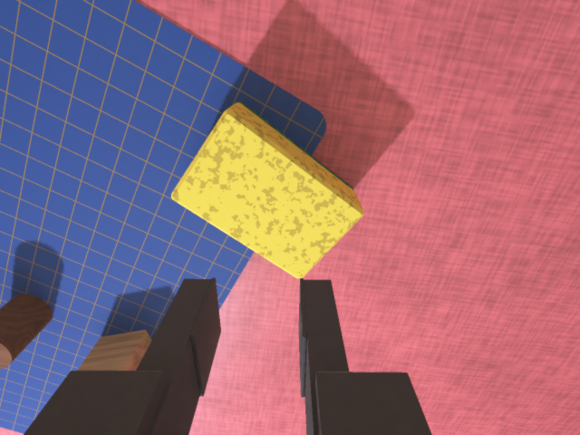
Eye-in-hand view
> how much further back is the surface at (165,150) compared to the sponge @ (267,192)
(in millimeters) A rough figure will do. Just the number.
29
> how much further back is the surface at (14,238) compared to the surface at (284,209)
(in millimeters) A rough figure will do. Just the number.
54
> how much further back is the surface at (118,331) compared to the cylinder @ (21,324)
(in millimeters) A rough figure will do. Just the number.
35
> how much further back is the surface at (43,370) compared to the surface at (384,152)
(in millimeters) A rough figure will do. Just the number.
91
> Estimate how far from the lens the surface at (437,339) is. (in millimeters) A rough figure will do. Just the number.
265
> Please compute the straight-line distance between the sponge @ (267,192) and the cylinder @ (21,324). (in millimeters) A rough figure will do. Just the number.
213
